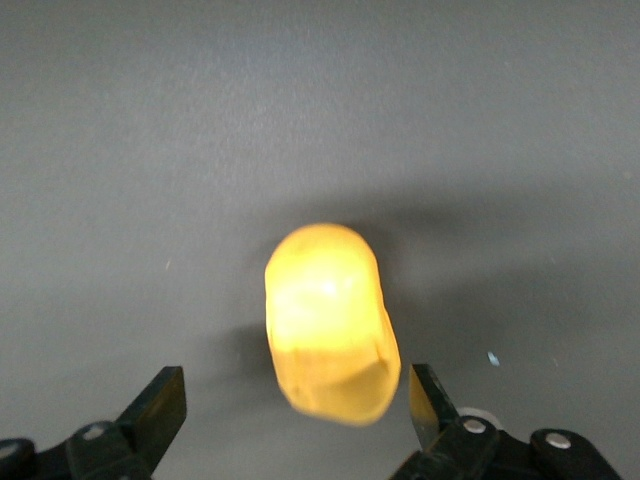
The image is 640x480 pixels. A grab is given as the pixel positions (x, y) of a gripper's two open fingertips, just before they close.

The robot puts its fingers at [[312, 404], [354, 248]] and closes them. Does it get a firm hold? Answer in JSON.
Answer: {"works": false, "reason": "finger_hits_object"}

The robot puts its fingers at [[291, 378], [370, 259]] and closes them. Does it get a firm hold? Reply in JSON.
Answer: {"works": false, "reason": "finger_hits_object"}

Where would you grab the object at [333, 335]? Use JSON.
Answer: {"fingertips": [[251, 326], [408, 298]]}

